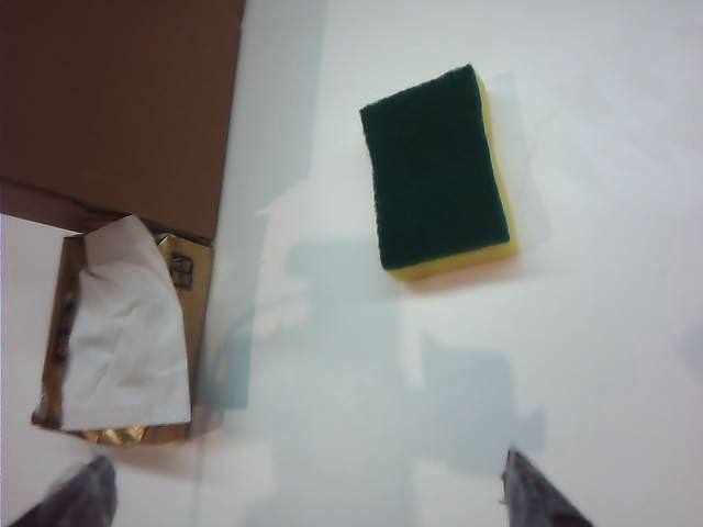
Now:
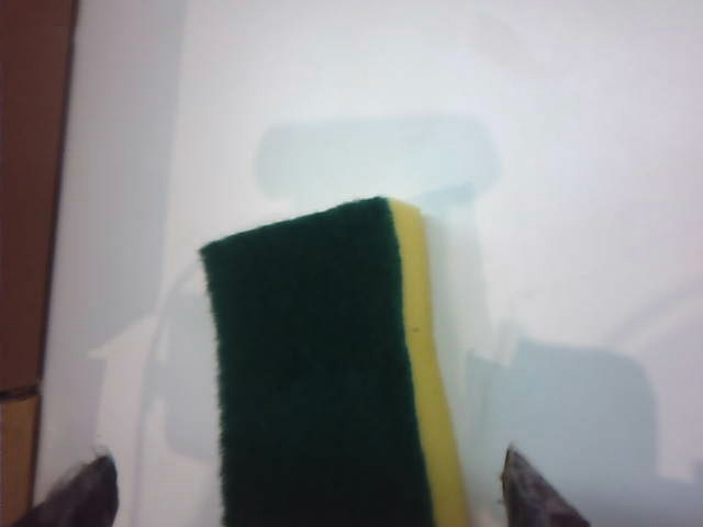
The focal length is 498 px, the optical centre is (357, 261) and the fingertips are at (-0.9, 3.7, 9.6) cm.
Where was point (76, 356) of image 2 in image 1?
[244, 218]
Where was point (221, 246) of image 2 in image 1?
[372, 106]
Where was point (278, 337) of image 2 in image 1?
[409, 148]
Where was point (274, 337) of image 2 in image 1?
[407, 149]
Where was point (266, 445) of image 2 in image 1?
[406, 206]
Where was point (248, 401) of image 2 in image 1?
[393, 186]
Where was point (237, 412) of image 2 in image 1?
[386, 192]
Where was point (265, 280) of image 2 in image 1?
[400, 120]
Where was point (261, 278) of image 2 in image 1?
[398, 119]
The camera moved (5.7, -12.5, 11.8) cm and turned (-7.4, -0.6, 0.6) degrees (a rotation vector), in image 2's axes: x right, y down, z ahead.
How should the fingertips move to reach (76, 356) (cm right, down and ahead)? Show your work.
Same point in image 1: (244, 218)
Lens distortion: small
Corrected for the turn = (244, 218) rotated by (7.4, 0.6, -0.6) degrees = (247, 153)
Parallax in y = 153 - 356 = -203 px
Pixels from centre = 153 - 261 = -108 px
Depth = (focal length * move down - pixels from centre * move ahead) / parallax = (498 * (-12.5) - (-108) * 11.8) / (-203) = (-6225 - (-1274.4)) / (-203) = -4950.6 / (-203) = 24.4 cm
Right of the camera = (x - centre x) * depth / focal length = (76 - 357) * 24.4 / 498 = -13.8 cm
Down from the camera = (y - centre y) * depth / focal length = (356 - 261) * 24.4 / 498 = 4.7 cm
Offset = (right, down, depth) - fingertips = (-13.8, 4.7, 24.4) - (-0.9, 3.7, 9.6) = (-12.9, 1.0, 14.8) cm
Would the fingertips close on that exact spot? no
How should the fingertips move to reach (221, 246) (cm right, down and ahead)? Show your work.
Same point in image 1: (372, 106)
Lens distortion: small
Corrected for the turn = (372, 106) rotated by (7.4, 0.6, -0.6) degrees = (376, 32)
Parallax in y = 32 - 246 = -214 px
Pixels from centre = 32 - 261 = -229 px
Depth = (focal length * move down - pixels from centre * move ahead) / parallax = (498 * (-12.5) - (-229) * 11.8) / (-214) = (-6225 - (-2702.2)) / (-214) = -3522.8 / (-214) = 16.5 cm
Right of the camera = (x - centre x) * depth / focal length = (221 - 357) * 16.5 / 498 = -4.5 cm
Down from the camera = (y - centre y) * depth / focal length = (246 - 261) * 16.5 / 498 = -0.5 cm
Offset = (right, down, depth) - fingertips = (-4.5, -0.5, 16.5) - (-0.9, 3.7, 9.6) = (-3.6, -4.2, 6.9) cm
Would the fingertips close on that exact spot? no
